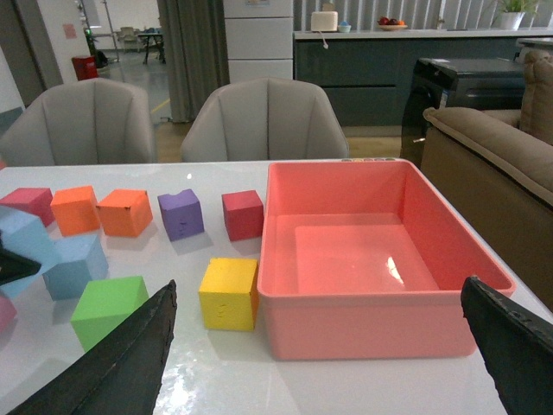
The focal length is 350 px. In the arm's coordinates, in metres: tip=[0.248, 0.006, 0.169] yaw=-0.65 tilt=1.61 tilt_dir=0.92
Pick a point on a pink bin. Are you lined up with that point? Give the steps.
Pink bin: pixel (380, 299)
Where the gripper would land, going straight down: below the picture
Error right in the picture ≈ 0.081 m
Error up in the picture ≈ 0.165 m
Picture right, in the arm's axes = (cos(yaw), sin(yaw)) = (cos(-0.65), sin(-0.65)) = (0.796, -0.605)
Picture up, in the arm's axes = (-sin(yaw), cos(yaw)) = (0.605, 0.796)
Move = error right × picture right + error up × picture up = 0.081 × (0.796, -0.605) + 0.165 × (0.605, 0.796) = (0.164, 0.082) m
Goal = tip + move = (0.248, 0.006) + (0.164, 0.082) = (0.412, 0.088) m
Length of the move = √(0.164² + 0.082²) = 0.183 m
Lined up (within 0.02 m)? 0.183 ≥ 0.02, so no
